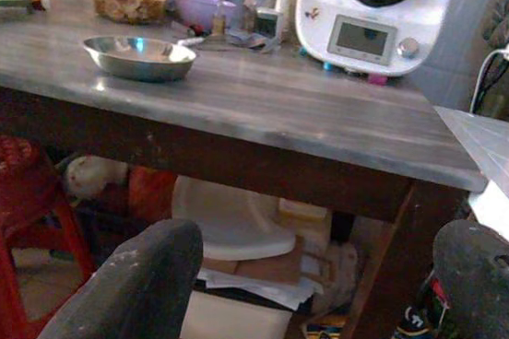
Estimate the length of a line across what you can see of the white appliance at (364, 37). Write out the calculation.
True size ~ 26.2 cm
Edges: (299, 37), (436, 37)
Size in the image = 436 - 299 = 137 px
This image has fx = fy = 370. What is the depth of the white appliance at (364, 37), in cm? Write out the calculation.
Depth = focal length * true size / size in the image = 370 * 26.2 / 137 = 70.8 cm
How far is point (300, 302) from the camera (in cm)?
85.5
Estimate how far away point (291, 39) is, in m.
0.899
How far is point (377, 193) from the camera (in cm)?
44.3
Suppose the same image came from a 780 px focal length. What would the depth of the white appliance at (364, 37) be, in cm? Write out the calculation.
Depth = focal length * true size / size in the image = 780 * 26.2 / 137 = 149.2 cm
